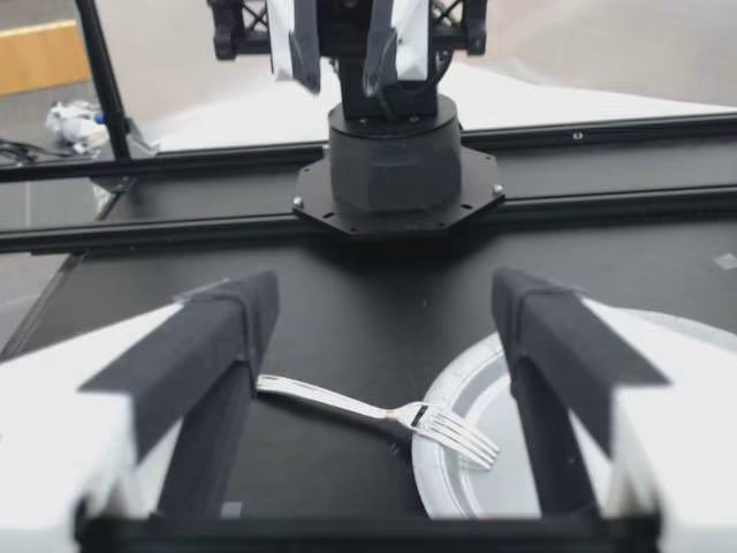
1. Is the point at (108, 98) less than 70 inches away from where the picture was taken?
Yes.
2. Work out how far the point at (719, 45) is from the camera's viewpoint. Measure in inches. Just the number.
32.9
3. Is the point at (469, 423) more distant from the camera than 30 inches?
No.
4. Depth of the point at (415, 278) from the viewer, in inches? Just the number.
24.4
5. What's the depth to the point at (647, 52), in inches? Just the number.
34.6
6. Find out if the point at (689, 252) is farther than 40 inches from the camera
No.
7. Where along the depth axis is the point at (336, 177), counting from the camera, in inches? Just the number.
27.0
